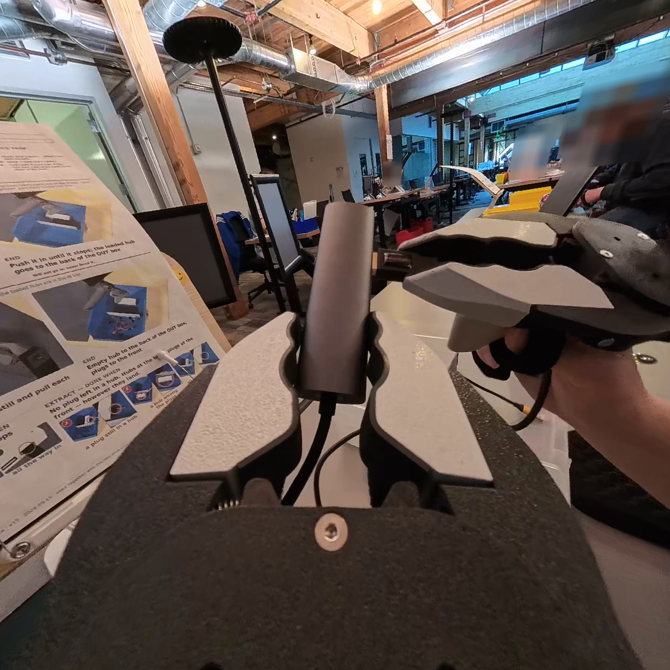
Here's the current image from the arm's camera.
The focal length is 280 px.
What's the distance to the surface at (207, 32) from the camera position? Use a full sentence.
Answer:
The surface at (207, 32) appears at a camera distance of 4.7 feet.
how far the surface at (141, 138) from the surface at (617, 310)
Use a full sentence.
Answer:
The distance from the surface at (141, 138) to the surface at (617, 310) is 17.1 feet.
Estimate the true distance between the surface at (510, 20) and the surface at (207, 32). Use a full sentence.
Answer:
Measured point to point, the surface at (510, 20) and the surface at (207, 32) are 16.3 feet apart.
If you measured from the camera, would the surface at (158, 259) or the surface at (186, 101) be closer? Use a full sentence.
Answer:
Of the two, the surface at (158, 259) and the surface at (186, 101), the one nearest the camera is the surface at (158, 259).
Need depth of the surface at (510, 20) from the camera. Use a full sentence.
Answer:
The z-distance from the camera to the surface at (510, 20) is 13.0 feet.
